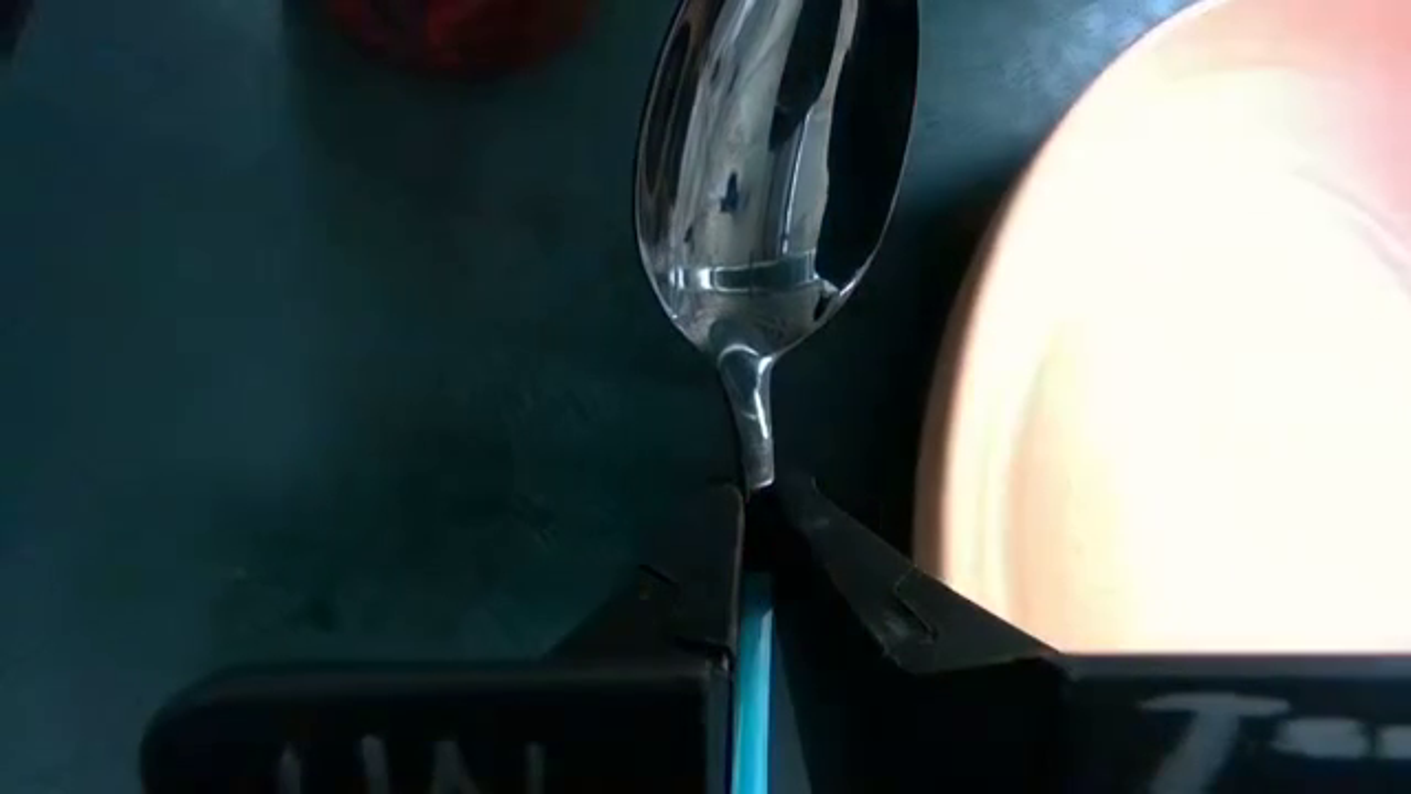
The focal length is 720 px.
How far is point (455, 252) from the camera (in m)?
0.130
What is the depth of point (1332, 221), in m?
0.168
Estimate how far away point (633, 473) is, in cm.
13.5
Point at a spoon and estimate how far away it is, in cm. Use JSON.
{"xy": [777, 124], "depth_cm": 10.6}
